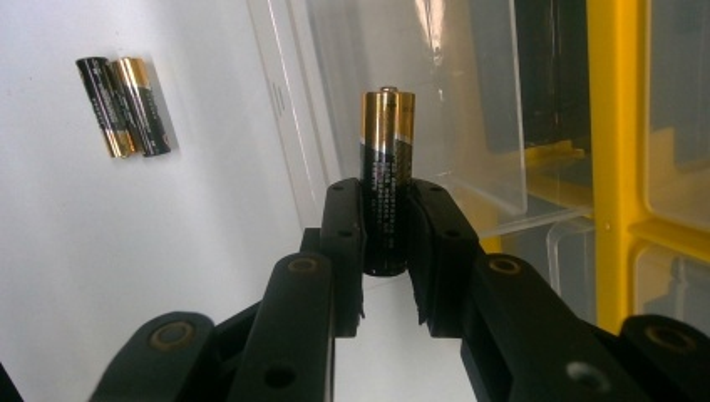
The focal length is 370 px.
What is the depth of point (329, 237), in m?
0.08
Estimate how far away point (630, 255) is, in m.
0.12
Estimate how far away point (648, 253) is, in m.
0.11
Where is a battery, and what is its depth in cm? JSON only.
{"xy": [385, 180], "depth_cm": 9.7}
